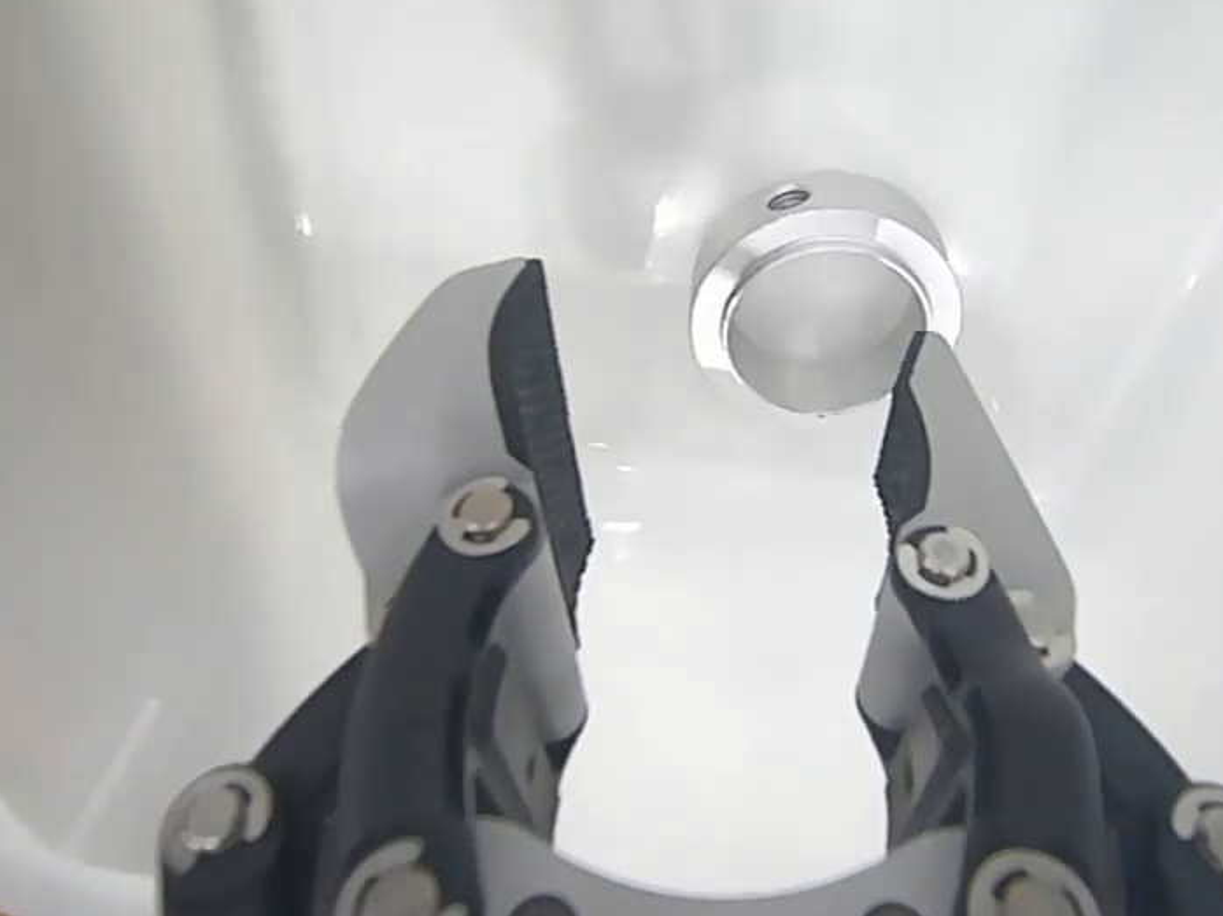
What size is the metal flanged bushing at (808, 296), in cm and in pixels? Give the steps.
Real size ≈ 4.8 cm
Endpoints: (691, 332), (944, 256)
Apparent size = √((944 − 691)² + (332 − 256)²) = 264 px
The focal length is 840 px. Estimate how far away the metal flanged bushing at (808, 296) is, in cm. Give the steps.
Depth = focal length × real size ÷ apparent size = 840 × 4.8 ÷ 264 = 15.3 cm
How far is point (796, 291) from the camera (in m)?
0.160
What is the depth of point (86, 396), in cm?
14.6
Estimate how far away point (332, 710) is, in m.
0.079
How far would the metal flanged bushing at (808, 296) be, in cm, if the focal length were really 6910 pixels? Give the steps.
Depth = focal length × real size ÷ apparent size = 6910 × 4.8 ÷ 264 = 125.6 cm
